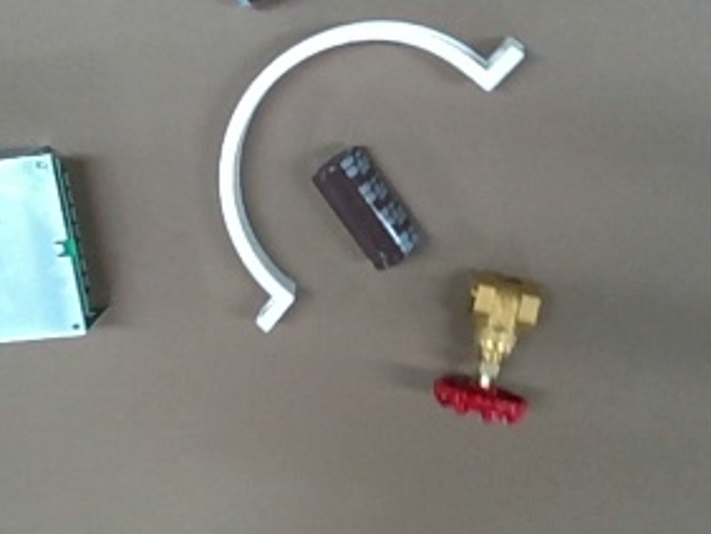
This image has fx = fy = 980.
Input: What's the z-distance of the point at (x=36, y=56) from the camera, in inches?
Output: Around 20.0 in.
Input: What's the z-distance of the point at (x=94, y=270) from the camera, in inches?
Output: Around 21.4 in.
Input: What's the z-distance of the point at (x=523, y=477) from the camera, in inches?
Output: Around 22.6 in.
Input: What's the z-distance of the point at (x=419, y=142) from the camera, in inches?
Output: Around 20.3 in.
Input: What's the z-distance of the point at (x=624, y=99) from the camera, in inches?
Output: Around 19.9 in.
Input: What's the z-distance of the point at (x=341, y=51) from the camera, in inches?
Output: Around 19.8 in.
